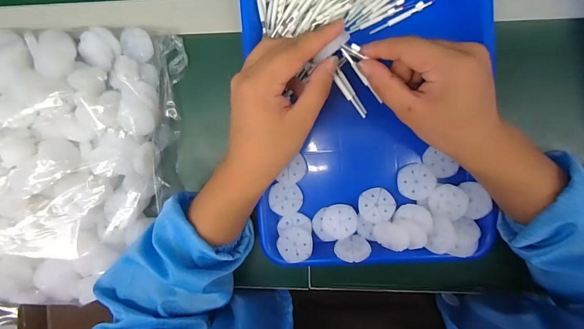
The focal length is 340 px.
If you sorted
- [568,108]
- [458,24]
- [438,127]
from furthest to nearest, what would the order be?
[568,108] → [458,24] → [438,127]

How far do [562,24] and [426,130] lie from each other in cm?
21.7

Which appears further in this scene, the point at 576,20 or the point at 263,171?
the point at 576,20

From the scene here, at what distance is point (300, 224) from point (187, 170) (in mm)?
152

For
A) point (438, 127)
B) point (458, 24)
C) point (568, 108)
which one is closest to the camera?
point (438, 127)

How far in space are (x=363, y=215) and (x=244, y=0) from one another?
0.852ft

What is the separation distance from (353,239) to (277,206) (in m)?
0.092

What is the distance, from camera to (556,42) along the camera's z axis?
36.9 centimetres

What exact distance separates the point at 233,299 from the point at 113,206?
173mm

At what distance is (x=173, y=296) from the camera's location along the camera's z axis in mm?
336

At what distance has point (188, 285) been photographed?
31.4cm

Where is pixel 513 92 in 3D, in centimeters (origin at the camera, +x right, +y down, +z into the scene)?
(27.5, -8.9, 42.0)

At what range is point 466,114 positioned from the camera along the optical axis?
279 millimetres

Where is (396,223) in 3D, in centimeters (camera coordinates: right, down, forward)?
(10.8, 6.1, 35.2)

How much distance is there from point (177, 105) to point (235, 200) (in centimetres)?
15.0

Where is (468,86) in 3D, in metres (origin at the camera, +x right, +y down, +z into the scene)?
(0.137, -0.061, 0.264)

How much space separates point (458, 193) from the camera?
355 millimetres

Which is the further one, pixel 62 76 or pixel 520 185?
pixel 62 76

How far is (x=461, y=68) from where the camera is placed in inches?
10.05

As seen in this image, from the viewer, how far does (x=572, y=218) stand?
0.908 feet

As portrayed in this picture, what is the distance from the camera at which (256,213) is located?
0.374 m

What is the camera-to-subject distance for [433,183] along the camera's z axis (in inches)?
14.15
